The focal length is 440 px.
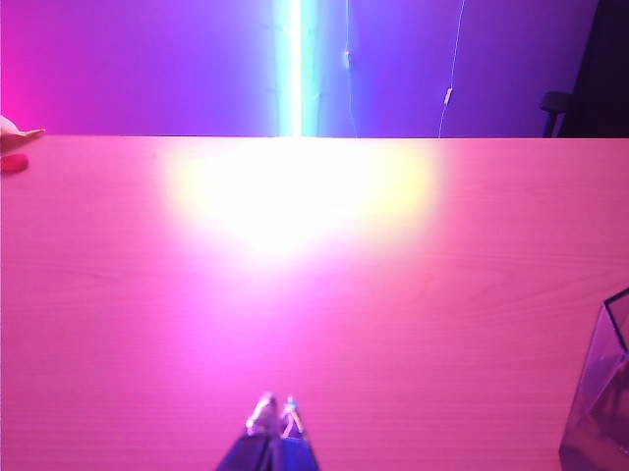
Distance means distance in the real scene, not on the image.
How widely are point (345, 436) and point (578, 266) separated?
0.276 metres

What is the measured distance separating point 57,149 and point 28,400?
1.568 feet

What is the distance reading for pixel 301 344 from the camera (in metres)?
0.312

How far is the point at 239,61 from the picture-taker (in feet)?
5.661

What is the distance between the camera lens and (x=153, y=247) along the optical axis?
0.419 metres

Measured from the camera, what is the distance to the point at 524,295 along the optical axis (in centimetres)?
36.3

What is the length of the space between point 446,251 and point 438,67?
153.5 cm

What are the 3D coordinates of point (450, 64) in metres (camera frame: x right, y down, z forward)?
(0.498, -0.675, 1.749)

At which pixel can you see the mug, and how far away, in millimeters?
[601,402], 191 millimeters

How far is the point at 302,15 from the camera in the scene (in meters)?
1.662

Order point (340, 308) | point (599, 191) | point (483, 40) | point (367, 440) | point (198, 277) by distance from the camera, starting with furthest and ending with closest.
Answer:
1. point (483, 40)
2. point (599, 191)
3. point (198, 277)
4. point (340, 308)
5. point (367, 440)

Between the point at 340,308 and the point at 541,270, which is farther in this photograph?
the point at 541,270

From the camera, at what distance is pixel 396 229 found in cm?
45.5

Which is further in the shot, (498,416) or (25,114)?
(25,114)

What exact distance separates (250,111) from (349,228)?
4.882 feet

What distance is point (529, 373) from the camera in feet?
0.960

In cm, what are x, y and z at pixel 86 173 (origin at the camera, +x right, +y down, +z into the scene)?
(-29.9, -8.1, 56.8)

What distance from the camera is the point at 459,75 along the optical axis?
1.767 meters
